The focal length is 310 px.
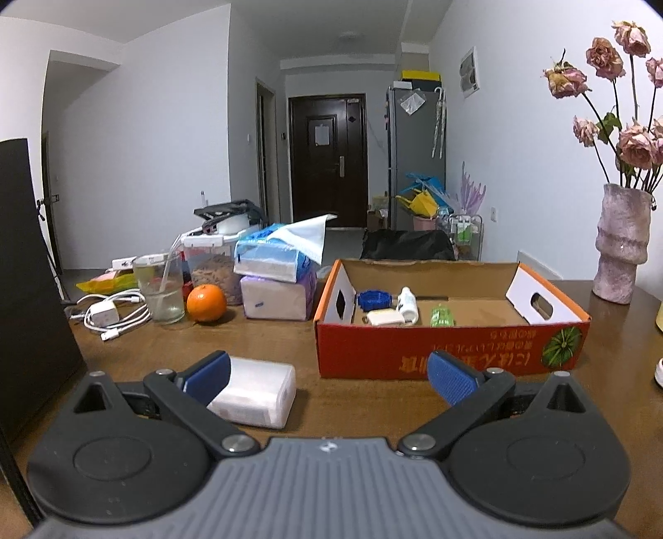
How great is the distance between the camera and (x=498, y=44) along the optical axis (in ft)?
4.089

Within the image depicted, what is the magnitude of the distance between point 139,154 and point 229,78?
1165 mm

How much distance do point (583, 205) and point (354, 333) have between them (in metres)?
1.112

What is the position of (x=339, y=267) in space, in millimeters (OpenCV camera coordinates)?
(15, -15, 495)

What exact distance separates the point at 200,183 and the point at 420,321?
266.9 centimetres

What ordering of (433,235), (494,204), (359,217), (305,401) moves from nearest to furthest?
1. (305,401)
2. (433,235)
3. (494,204)
4. (359,217)

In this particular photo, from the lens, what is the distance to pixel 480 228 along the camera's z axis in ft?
6.338

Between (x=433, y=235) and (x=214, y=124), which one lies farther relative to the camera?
(x=214, y=124)

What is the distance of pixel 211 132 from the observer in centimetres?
242.5

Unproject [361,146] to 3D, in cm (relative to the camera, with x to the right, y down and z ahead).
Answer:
(48.3, -200.3, 445.7)

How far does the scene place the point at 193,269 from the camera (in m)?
0.511

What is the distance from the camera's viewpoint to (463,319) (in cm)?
44.9

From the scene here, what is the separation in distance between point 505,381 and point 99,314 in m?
0.560

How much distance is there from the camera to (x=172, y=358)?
0.366 meters

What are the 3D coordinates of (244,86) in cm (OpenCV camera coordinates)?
(-89.1, -196.7, 268.5)

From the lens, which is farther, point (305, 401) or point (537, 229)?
point (537, 229)

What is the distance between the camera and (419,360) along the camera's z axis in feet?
1.015

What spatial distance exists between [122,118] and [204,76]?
3.387 ft

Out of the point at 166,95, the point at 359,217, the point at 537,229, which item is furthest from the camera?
the point at 359,217

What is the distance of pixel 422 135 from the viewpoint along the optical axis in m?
2.734

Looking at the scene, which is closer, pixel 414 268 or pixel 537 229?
pixel 414 268

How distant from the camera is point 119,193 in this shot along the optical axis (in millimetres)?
2637

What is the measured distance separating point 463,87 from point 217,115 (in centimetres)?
210.2
